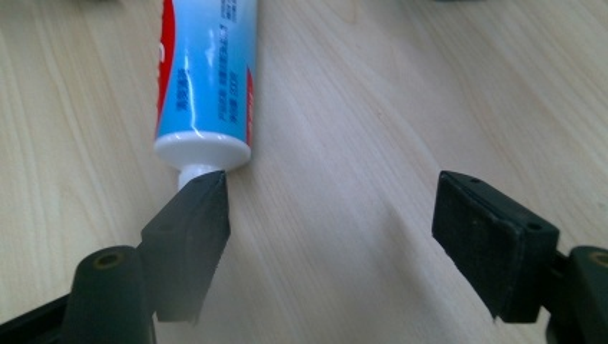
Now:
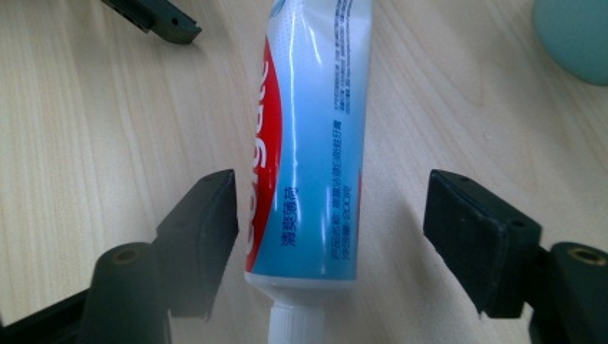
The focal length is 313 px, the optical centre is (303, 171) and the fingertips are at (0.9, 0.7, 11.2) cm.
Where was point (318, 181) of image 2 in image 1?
[206, 65]
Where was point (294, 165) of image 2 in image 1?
[186, 53]
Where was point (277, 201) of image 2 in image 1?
[172, 81]
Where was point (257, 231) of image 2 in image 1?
[159, 108]
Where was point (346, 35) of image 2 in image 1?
out of view
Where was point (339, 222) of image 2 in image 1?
[225, 96]
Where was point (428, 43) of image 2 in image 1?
out of view
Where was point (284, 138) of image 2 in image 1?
[177, 35]
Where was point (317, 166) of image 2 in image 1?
[205, 54]
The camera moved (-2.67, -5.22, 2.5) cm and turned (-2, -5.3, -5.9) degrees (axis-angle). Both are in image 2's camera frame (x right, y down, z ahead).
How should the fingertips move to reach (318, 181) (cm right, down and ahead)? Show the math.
Match in image 1: (206, 65)
Lens distortion: small
Corrected for the turn = (206, 65) rotated by (2, 5.3, 5.9) degrees = (248, 47)
Parallax in y = 47 - 181 = -134 px
Pixels from centre = 47 - 171 = -124 px
Depth = (focal length * move down - pixels from centre * move ahead) / parallax = (313 * (-5.22) - (-124) * 2.5) / (-134) = (-1633.86 - (-310)) / (-134) = -1323.86 / (-134) = 9.9 cm
Right of the camera = (x - centre x) * depth / focal length = (318 - 303) * 9.9 / 313 = 0.5 cm
Down from the camera = (y - centre y) * depth / focal length = (181 - 171) * 9.9 / 313 = 0.3 cm
From the fingertips = (right, down, depth) - fingertips = (0.5, 0.3, 9.9) - (0.9, 0.7, 11.2) = (-0.4, -0.4, -1.3) cm
Between the fingers? yes
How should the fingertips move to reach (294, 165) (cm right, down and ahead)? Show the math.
Match in image 1: (186, 53)
Lens distortion: small
Corrected for the turn = (186, 53) rotated by (2, 5.3, 5.9) degrees = (229, 34)
Parallax in y = 34 - 165 = -131 px
Pixels from centre = 34 - 171 = -137 px
Depth = (focal length * move down - pixels from centre * move ahead) / parallax = (313 * (-5.22) - (-137) * 2.5) / (-131) = (-1633.86 - (-342.5)) / (-131) = -1291.36 / (-131) = 9.9 cm
Right of the camera = (x - centre x) * depth / focal length = (294 - 303) * 9.9 / 313 = -0.3 cm
Down from the camera = (y - centre y) * depth / focal length = (165 - 171) * 9.9 / 313 = -0.2 cm
From the fingertips = (right, down, depth) - fingertips = (-0.3, -0.2, 9.9) - (0.9, 0.7, 11.2) = (-1.2, -0.9, -1.3) cm
Between the fingers? maybe
